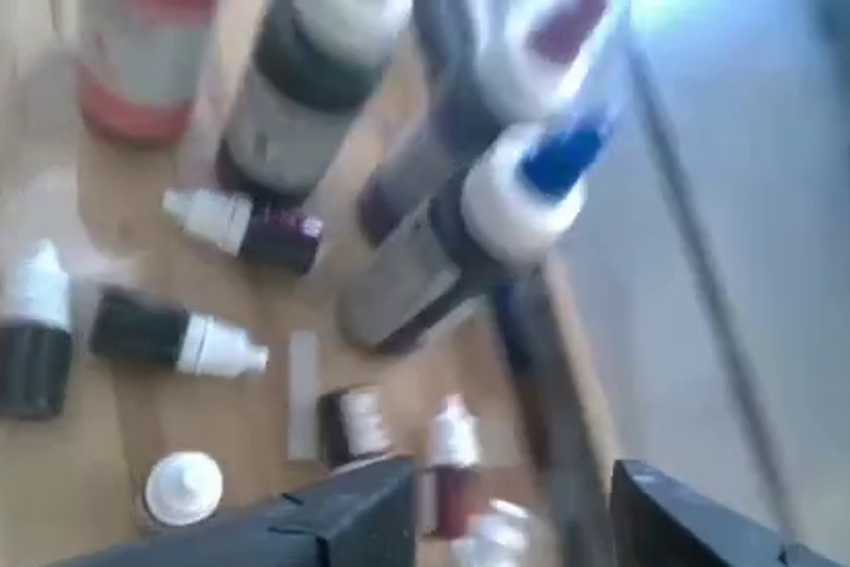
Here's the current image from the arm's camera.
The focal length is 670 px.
alignment move for the white cap at column 184, row 485, in centimetres?
Answer:
left: 8.5 cm, down: 3.5 cm
What's the left-right separation from the fingertips to the small dark bottle at column 27, row 372, in centimetres?
Answer:
left: 12.7 cm
how far forward along the approach axis is the small dark bottle at column 27, row 372 relative to the finger tips
(Unit: centimetres)
Answer:
7.1 cm
